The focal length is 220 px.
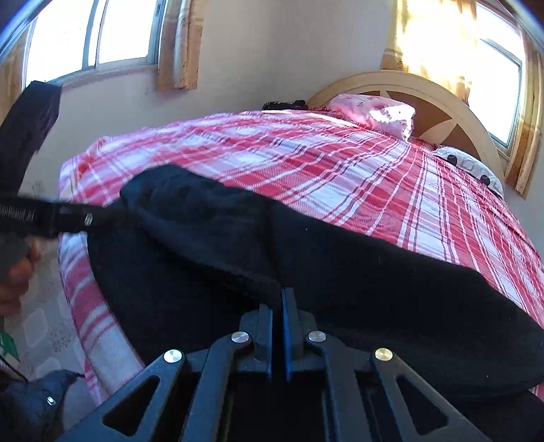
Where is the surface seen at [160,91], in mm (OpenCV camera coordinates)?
(-773, -926, 1177)

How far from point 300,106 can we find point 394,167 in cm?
150.2

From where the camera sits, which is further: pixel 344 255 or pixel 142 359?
pixel 344 255

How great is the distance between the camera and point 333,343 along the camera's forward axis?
68 millimetres

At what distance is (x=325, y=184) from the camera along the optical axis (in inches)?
13.71

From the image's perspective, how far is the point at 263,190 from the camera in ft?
0.988

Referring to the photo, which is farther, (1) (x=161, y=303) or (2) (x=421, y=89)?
(2) (x=421, y=89)

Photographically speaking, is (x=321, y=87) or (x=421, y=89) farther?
(x=321, y=87)

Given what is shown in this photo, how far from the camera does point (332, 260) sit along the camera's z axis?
164mm

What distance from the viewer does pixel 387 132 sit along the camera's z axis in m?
1.064

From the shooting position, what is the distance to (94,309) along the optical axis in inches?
4.89

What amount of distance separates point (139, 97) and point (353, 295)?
1619mm

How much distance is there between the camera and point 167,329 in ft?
0.392

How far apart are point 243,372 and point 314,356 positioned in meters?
0.026

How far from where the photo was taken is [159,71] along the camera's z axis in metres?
1.047

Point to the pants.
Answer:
(377, 283)

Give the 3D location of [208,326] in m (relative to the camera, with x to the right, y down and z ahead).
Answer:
(-0.042, 0.068, 0.127)

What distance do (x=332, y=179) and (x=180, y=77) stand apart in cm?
132.2
